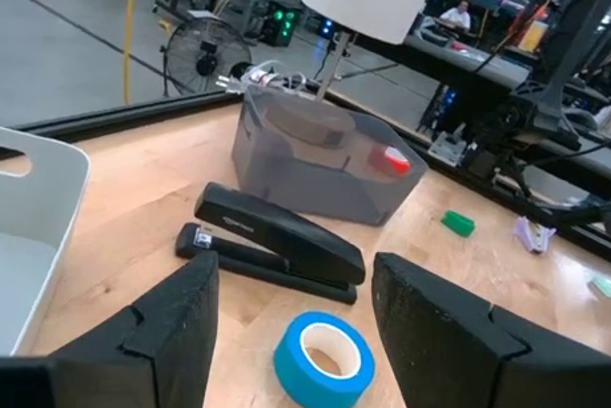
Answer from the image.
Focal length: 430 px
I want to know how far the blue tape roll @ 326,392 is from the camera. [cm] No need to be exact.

25 cm

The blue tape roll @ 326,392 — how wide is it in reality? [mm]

57 mm

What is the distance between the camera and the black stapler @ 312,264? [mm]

347 mm

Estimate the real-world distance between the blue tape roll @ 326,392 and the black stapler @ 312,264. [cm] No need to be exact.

11 cm

